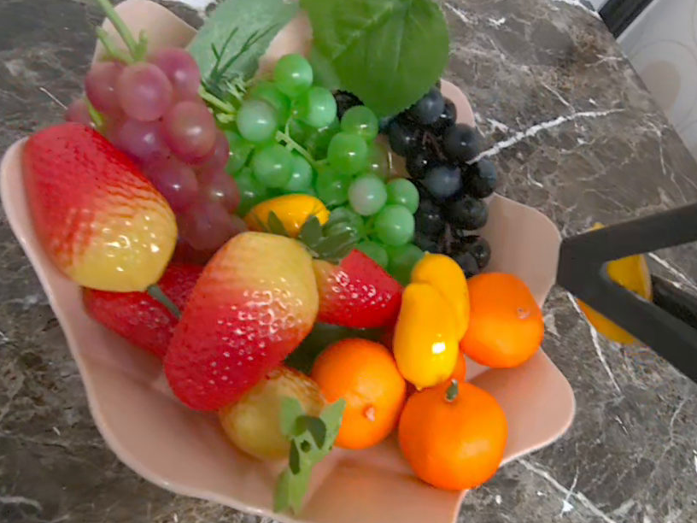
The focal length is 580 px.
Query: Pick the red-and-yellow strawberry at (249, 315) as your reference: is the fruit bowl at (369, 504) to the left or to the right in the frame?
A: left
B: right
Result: B
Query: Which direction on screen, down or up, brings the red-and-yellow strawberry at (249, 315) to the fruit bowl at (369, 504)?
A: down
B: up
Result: A
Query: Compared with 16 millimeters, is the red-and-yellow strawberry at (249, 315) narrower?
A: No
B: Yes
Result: A
